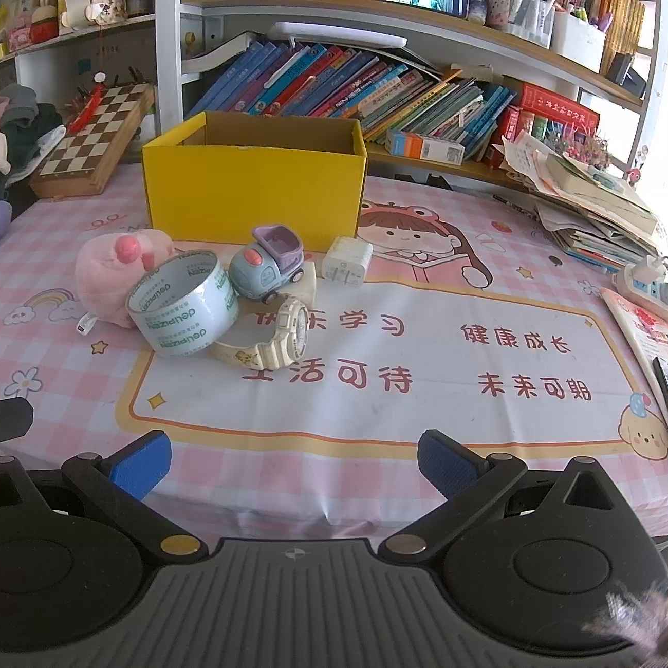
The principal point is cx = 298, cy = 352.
<question>Please state where the cream wristwatch is relative to the camera as three numbers (x, y, z) in millimetres, using axes x right, y down, z forward.</question>
<answer>-10, -2, 270</answer>
<question>What is the camera-relative position of the white charger, in millimetres, with the axes x right, y down, z forward?</question>
<answer>54, -79, 366</answer>
<question>Locate the small toy truck in 3D relative to the camera. Output x, y, z in millimetres, where the axes are x right, y down, z forward.</question>
<answer>-19, -58, 280</answer>
<question>xyz of the pink plush toy relative to the camera, in millimetres, axes x right, y down, z forward.</question>
<answer>-144, -54, 282</answer>
